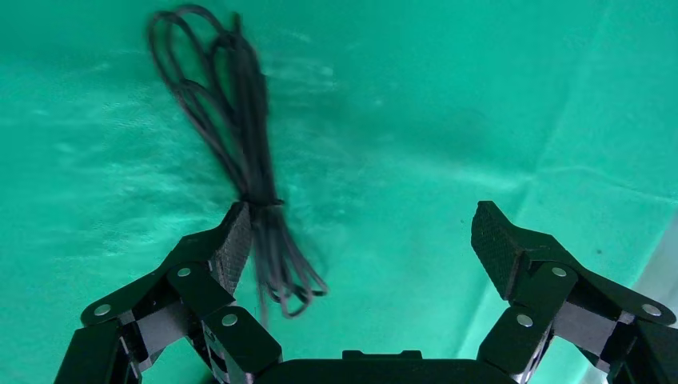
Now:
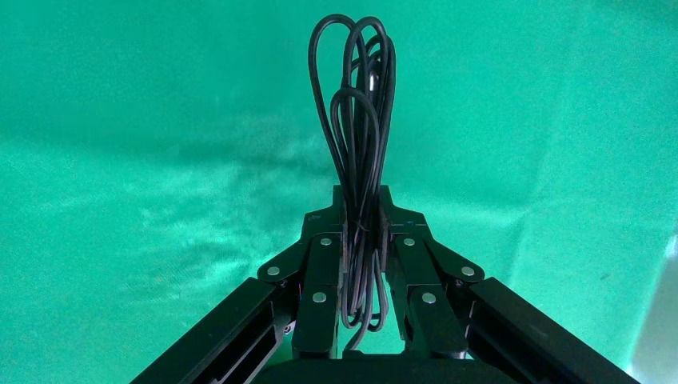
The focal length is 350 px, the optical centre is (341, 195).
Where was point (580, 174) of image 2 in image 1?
[594, 139]
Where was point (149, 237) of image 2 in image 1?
[73, 179]
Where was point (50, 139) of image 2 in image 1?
out of view
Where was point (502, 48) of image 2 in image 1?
out of view
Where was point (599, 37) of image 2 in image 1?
out of view
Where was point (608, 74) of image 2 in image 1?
[647, 21]
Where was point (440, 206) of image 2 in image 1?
[436, 163]
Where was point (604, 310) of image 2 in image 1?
hidden
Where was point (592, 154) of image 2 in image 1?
[611, 117]
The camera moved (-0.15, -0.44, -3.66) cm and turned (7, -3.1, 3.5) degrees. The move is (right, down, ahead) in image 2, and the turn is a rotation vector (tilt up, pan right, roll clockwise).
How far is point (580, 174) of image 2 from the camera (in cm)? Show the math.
In image 1: (594, 139)
Lens distortion: small
Without the rotation = (594, 139) rotated by (-7, 3.1, -3.5) degrees = (617, 165)
Parallax in x = 617 - 580 = 37 px
Pixels from centre = 617 - 341 = 276 px
Depth = (focal length · move right - pixels from centre · move ahead) / parallax = (350 · (-0.15) - 276 · (-3.66)) / 37 = (-52.5 - (-1010.16)) / 37 = 957.66 / 37 = 25.9 cm
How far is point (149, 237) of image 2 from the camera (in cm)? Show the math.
In image 1: (73, 179)
Lens distortion: small
Without the rotation = (73, 179) rotated by (-7, 3.1, -3.5) degrees = (102, 237)
Parallax in x = 102 - 149 = -47 px
Pixels from centre = 102 - 341 = -239 px
Depth = (focal length · move right - pixels from centre · move ahead) / parallax = (350 · (-0.15) - (-239) · (-3.66)) / (-47) = (-52.5 - 874.74) / (-47) = -927.24 / (-47) = 19.7 cm
